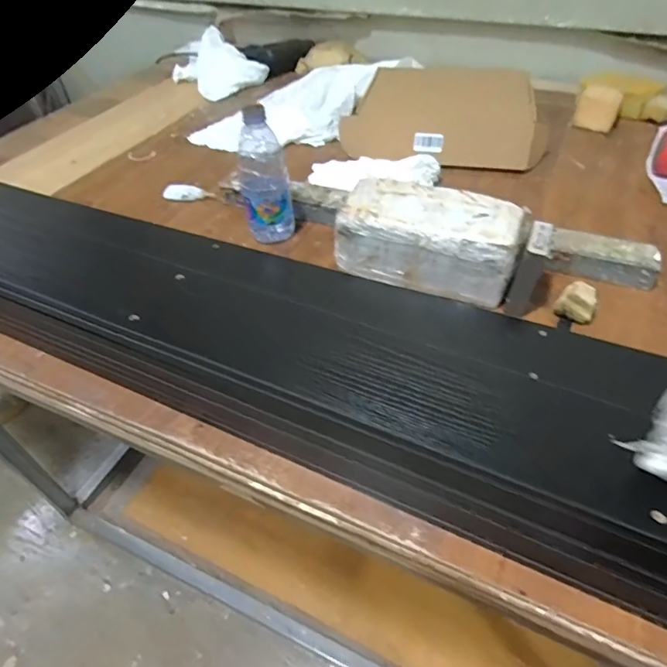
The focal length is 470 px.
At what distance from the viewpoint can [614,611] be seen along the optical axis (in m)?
0.375

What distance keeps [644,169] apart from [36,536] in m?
1.726

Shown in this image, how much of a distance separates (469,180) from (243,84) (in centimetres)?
70.6

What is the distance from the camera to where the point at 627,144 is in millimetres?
957

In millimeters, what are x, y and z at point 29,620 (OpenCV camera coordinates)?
(-761, 717, 1187)

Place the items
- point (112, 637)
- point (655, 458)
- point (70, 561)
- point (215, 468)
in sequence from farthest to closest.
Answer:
point (70, 561) > point (112, 637) > point (215, 468) > point (655, 458)

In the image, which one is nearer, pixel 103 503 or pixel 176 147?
pixel 176 147

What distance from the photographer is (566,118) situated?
1.034m

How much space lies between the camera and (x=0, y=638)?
1.163 meters

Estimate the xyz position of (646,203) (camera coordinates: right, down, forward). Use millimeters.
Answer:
(529, -221, 803)

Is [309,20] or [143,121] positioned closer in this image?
[143,121]

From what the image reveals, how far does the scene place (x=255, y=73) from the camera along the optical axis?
4.111ft

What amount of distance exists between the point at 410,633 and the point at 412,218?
0.977m

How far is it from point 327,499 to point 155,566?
102.6cm

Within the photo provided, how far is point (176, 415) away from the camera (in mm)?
523

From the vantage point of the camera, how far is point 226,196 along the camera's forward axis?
32.78 inches

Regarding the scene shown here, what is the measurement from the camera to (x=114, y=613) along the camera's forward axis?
3.861 feet

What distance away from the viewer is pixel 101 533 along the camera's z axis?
4.325 ft

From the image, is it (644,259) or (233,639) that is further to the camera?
(233,639)

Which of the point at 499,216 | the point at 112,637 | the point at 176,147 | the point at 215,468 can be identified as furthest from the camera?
the point at 112,637

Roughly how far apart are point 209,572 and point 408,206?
1066 millimetres

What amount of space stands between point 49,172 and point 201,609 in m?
1.055

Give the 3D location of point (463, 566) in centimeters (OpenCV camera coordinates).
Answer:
(11.1, 19.9, 40.6)
